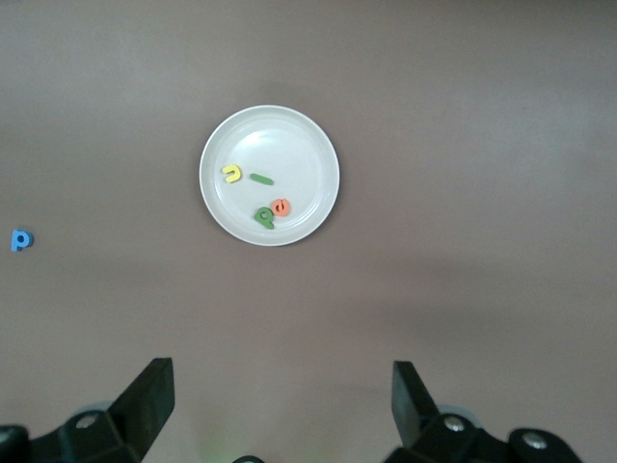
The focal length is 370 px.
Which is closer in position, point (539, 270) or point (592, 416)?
point (539, 270)

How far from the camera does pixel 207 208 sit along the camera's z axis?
1.845 ft

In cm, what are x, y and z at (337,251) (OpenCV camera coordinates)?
(4.2, 2.8, 57.8)

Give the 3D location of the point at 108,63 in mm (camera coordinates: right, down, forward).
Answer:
(-284, -238, 518)

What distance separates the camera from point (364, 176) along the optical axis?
55.6cm

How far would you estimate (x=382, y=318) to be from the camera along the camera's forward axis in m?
0.60

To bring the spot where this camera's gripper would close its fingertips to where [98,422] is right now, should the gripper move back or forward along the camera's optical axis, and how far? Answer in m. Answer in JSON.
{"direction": "back", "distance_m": 0.057}

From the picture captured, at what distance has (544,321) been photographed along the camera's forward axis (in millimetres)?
604

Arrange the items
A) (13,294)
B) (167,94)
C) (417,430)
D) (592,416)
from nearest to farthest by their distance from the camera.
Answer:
(417,430) < (167,94) < (13,294) < (592,416)

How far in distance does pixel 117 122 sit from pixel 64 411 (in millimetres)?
490

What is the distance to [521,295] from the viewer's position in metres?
0.59

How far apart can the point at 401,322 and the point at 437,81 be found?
0.37m

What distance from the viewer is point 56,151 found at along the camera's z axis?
0.54 metres

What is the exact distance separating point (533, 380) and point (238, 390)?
0.50 meters

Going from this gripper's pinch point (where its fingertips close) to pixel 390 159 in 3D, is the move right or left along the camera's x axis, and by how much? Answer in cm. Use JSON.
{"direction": "right", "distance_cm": 12.9}

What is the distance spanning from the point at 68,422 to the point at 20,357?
0.66 m

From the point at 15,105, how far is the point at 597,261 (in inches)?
35.73

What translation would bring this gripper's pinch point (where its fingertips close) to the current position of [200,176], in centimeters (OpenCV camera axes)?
(-14.5, -14.0, 35.9)

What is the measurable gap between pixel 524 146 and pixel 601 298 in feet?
0.93

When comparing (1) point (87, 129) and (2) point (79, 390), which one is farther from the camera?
(2) point (79, 390)

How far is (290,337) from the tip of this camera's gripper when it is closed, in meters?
0.45

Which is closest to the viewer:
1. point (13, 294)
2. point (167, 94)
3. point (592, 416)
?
point (167, 94)

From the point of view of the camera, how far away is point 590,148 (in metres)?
0.55

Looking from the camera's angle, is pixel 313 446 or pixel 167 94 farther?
pixel 313 446

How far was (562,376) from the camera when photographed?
622mm

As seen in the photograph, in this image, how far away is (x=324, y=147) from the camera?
1.736 feet

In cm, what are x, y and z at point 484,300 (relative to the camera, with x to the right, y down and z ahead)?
(27.9, 10.8, 59.6)
